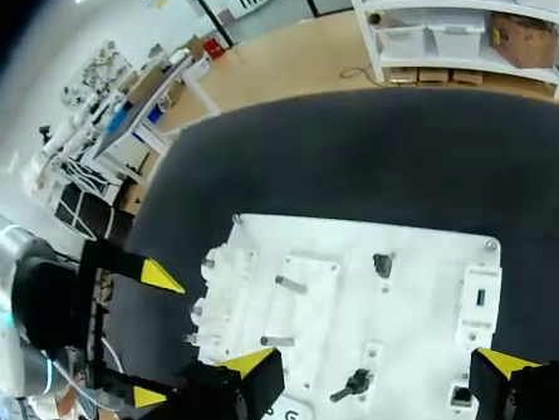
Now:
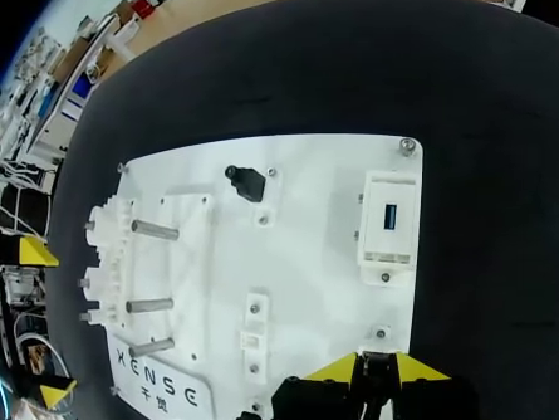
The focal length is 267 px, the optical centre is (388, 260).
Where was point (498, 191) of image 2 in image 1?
[551, 277]
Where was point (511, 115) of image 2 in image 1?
out of view
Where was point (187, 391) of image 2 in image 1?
[289, 413]
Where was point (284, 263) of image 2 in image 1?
[399, 323]
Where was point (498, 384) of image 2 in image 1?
hidden
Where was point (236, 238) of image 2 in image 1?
[360, 301]
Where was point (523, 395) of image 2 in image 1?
out of view
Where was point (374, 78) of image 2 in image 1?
[464, 184]
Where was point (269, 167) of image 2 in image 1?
[390, 251]
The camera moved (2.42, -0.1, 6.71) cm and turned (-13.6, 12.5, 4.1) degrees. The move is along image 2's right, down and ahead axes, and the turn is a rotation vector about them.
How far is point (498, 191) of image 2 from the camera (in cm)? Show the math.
Same point in image 1: (551, 277)
Lens distortion: too large to triangulate
Estimated depth ~ 15.4 cm
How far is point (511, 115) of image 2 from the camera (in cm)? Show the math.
Same point in image 1: out of view, so can't triangulate
Estimated depth ~ 15.7 cm
